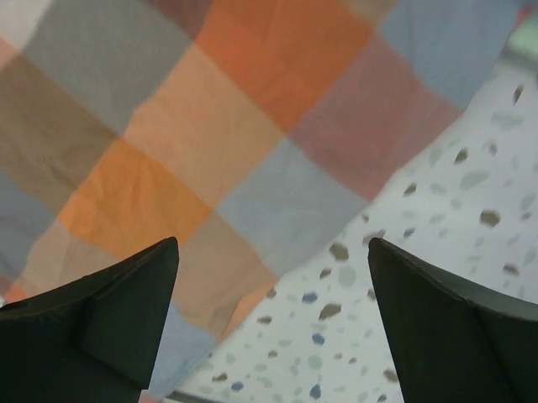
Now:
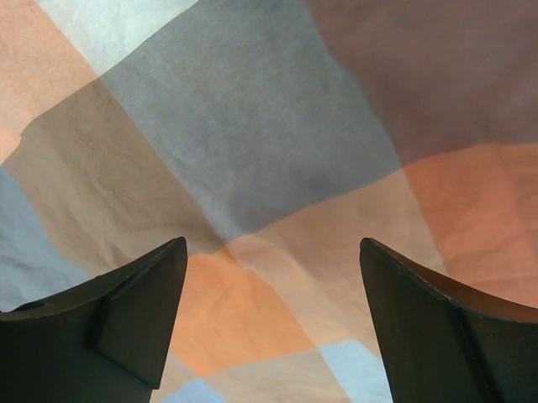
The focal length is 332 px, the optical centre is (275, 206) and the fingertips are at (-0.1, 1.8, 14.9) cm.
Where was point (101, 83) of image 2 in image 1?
[21, 55]
